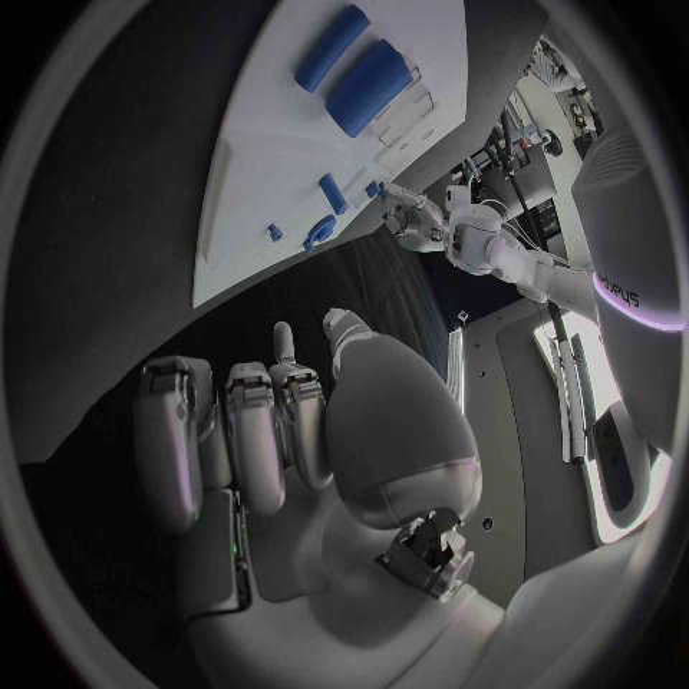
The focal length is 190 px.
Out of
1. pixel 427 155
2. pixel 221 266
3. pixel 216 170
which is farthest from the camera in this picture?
pixel 427 155

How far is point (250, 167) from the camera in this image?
0.10 meters

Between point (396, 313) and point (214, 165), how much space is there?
1.57m

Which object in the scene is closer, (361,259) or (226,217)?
(226,217)

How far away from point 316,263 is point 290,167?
71.0cm

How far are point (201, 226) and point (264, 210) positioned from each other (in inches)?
2.35

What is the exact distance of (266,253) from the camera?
0.877ft

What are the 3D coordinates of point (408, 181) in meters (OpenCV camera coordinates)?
(0.186, -0.355, 0.436)

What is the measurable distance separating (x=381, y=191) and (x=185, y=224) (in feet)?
1.06

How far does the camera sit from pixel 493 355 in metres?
2.51

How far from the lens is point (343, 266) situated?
3.314ft

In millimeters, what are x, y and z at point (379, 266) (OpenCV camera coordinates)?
(313, -492, 1457)

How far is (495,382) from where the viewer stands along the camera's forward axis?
217.5 cm

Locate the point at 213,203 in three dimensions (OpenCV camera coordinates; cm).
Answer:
(-9.3, -8.3, 10.9)

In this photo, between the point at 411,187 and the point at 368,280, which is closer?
the point at 411,187

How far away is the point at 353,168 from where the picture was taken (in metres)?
0.21

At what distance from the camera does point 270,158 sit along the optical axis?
108 millimetres

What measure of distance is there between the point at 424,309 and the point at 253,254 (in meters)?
2.58

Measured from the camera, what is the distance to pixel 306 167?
0.14 metres

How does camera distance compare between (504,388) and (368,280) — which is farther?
(504,388)

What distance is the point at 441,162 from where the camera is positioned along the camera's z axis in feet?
1.42

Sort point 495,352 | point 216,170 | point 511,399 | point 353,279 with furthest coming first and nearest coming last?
1. point 495,352
2. point 511,399
3. point 353,279
4. point 216,170

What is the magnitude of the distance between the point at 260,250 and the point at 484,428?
8.810 ft
